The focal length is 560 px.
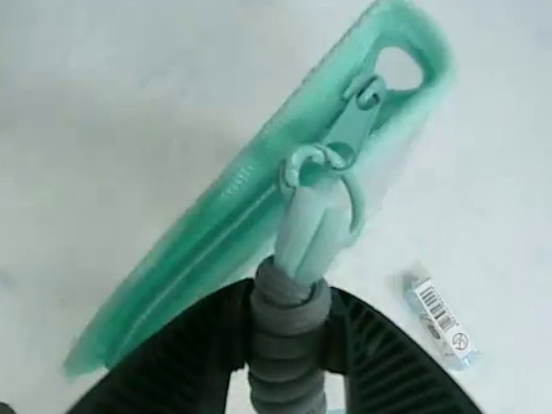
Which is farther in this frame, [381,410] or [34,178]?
[34,178]

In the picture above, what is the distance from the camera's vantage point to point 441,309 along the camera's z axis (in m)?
0.345

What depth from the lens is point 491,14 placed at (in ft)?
1.325

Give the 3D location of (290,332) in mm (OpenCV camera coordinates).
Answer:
(3, 26, 117)

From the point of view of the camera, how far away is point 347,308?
0.123m

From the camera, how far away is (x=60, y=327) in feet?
1.006

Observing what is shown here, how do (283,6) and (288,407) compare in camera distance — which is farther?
(283,6)

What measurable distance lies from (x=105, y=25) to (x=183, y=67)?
52mm

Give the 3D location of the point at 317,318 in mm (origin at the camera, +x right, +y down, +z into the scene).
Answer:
(9, 23, 118)

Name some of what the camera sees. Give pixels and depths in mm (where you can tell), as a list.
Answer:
- mint pouch (208, 233)
- white table (85, 45): 344 mm
- slider (363, 94)

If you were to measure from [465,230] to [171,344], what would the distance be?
11.57 inches

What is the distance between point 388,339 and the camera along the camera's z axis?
11.1cm

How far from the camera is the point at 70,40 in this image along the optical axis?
343 mm

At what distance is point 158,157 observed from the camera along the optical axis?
337 millimetres

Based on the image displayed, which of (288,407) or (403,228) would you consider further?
(403,228)

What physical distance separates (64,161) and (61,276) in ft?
0.213

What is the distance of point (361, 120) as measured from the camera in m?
0.119

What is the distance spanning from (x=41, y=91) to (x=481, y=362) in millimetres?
309
